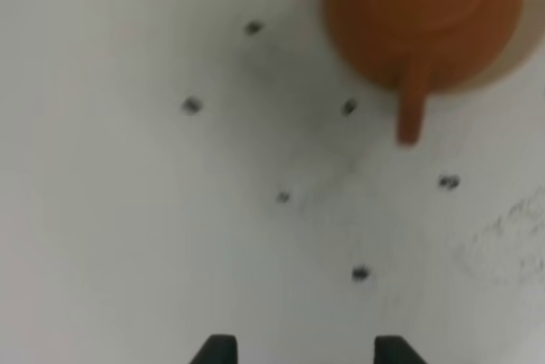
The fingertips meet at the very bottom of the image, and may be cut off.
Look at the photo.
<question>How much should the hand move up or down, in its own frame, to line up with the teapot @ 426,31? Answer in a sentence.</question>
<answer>I'd say 5.5 cm up.</answer>
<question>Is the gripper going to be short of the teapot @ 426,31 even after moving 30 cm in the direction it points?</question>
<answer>No.</answer>
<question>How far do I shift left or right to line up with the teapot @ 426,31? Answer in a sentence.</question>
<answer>It's 6.3 cm right.</answer>
